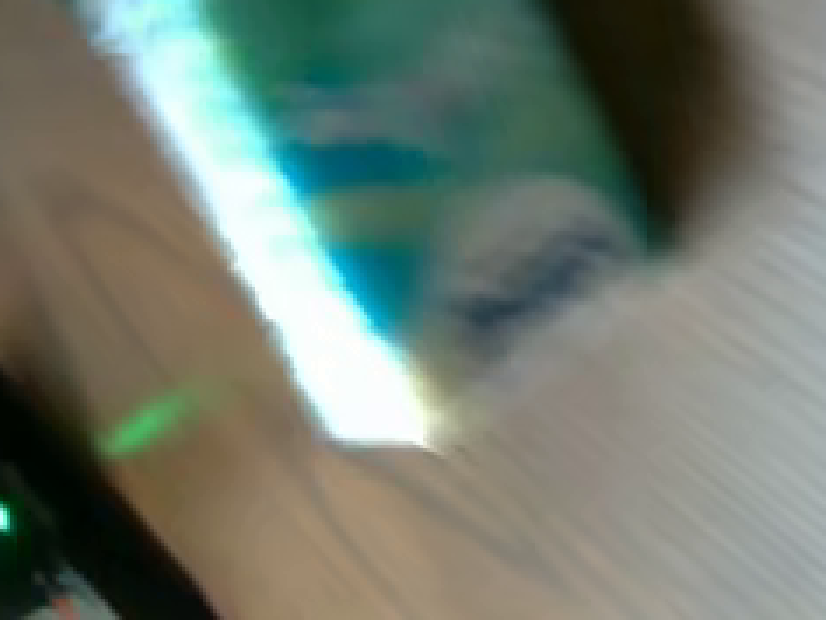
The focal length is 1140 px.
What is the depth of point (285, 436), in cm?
31.3
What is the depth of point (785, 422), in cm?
17.0
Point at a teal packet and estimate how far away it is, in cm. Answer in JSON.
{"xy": [327, 33], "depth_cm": 14.3}
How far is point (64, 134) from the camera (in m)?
0.326
